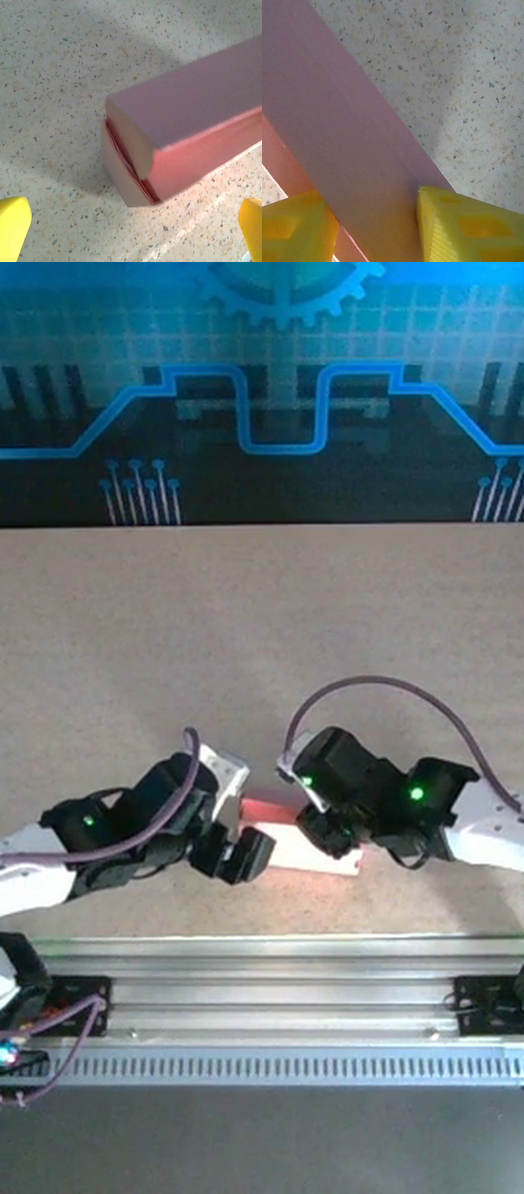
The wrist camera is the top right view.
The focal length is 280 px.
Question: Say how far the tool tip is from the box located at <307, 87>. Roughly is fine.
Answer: 44 millimeters

